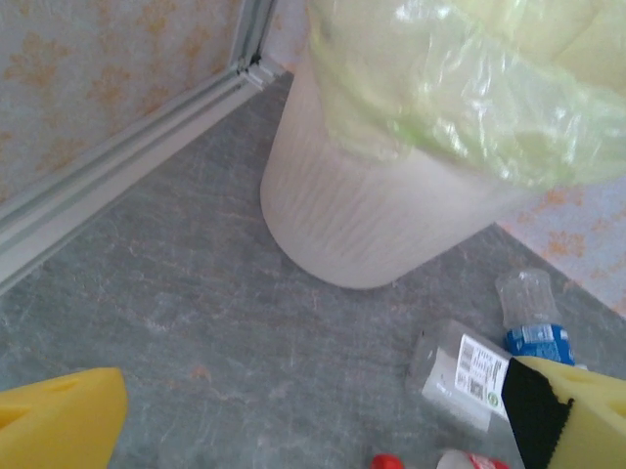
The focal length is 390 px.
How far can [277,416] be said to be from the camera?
34.9 cm

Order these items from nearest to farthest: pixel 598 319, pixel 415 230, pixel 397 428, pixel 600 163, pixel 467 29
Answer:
pixel 467 29 < pixel 600 163 < pixel 415 230 < pixel 397 428 < pixel 598 319

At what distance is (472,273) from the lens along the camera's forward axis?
526mm

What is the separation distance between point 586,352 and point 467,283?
0.20 meters

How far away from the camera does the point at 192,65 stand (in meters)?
0.53

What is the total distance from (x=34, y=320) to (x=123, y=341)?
72mm

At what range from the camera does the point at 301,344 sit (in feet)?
1.28

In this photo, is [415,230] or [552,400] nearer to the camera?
[552,400]

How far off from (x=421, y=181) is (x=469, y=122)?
0.237 ft

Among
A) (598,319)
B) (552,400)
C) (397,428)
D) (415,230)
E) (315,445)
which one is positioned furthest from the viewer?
(598,319)

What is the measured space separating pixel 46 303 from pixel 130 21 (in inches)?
11.24

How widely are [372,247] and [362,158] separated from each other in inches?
4.12

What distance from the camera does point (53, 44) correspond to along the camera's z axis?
329 mm

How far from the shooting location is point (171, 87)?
52.1 centimetres

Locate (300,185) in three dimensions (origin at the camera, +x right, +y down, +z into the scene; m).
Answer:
(-0.007, -0.045, 0.347)

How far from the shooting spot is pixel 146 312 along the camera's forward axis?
35.3cm

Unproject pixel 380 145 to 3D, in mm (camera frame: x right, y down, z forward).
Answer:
(46, -59, 249)

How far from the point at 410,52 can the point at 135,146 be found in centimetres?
36.0

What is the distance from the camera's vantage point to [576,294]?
0.58 meters

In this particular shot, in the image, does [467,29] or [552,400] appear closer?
[552,400]

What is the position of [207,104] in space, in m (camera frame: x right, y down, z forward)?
(-0.138, -0.180, 0.526)

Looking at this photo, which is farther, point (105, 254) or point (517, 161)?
point (105, 254)

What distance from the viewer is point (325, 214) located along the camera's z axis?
34.3cm
